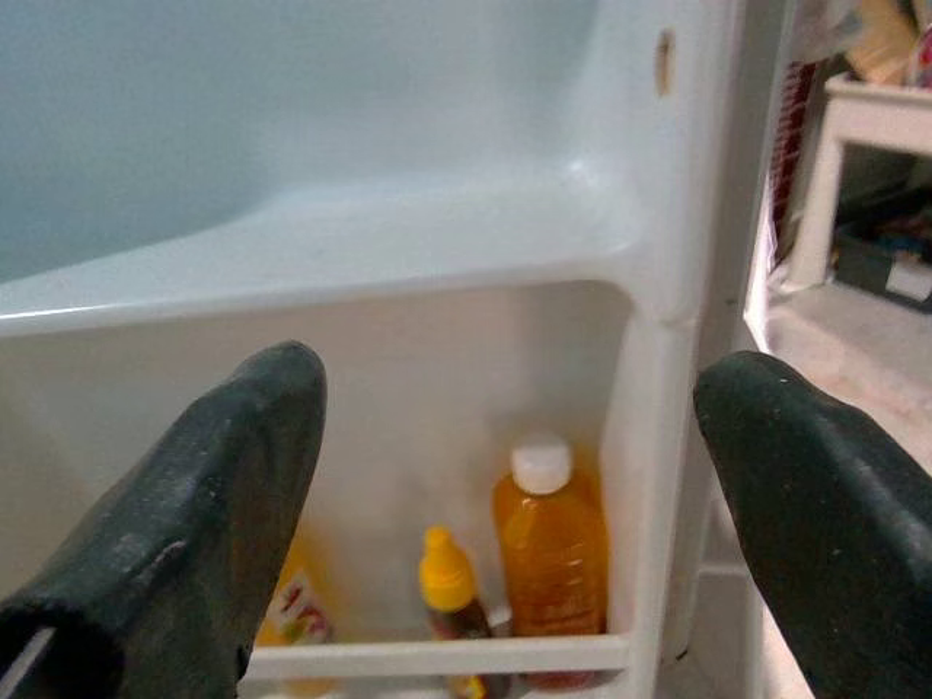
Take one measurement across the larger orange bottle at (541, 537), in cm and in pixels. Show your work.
Actual span ~ 5.6 cm
Edges: (500, 544), (603, 528)
Span in pixels = sqrt((603 - 500)**2 + (544 - 528)**2) = 104 px
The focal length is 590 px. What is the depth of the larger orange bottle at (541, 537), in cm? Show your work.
Distance from the camera = focal length * actual span / span in pixels = 590 * 5.6 / 104 = 31.8 cm
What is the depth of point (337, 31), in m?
0.206
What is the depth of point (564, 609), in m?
0.331
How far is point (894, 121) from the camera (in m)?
0.960
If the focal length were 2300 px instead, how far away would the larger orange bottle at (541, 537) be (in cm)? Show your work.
Distance from the camera = focal length * actual span / span in pixels = 2300 * 5.6 / 104 = 123.8 cm
